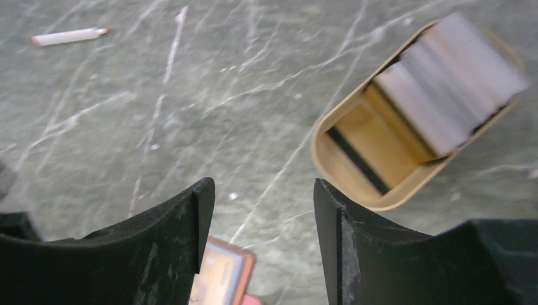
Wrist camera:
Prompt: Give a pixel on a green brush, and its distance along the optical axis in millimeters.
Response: no green brush in this image

Prompt: Point to a tan tray, then give the depth in millimeters.
Response: (330,159), 286 millimeters

